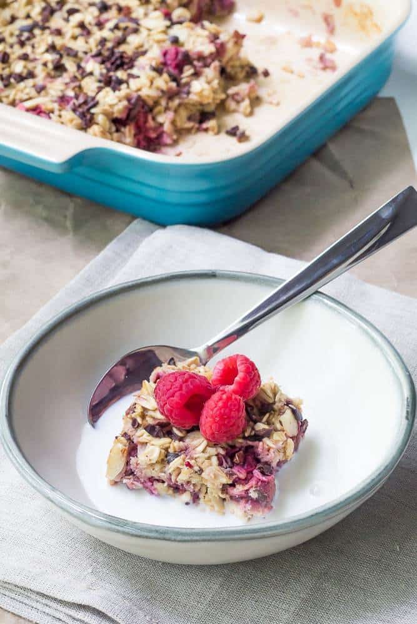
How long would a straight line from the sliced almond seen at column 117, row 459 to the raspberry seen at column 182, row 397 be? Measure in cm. 3.6 cm
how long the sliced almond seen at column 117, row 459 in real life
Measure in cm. 1.7 cm
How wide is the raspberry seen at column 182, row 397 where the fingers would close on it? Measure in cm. 2.1 cm
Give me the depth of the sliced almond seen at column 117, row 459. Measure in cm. 46.7 cm
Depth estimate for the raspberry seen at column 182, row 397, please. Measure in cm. 45.9 cm
